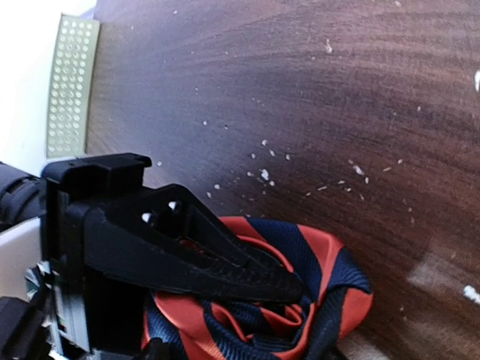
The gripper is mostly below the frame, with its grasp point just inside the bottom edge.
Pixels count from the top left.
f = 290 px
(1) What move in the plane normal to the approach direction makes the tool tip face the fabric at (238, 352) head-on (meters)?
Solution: 0.000 meters to the left / 0.014 meters up
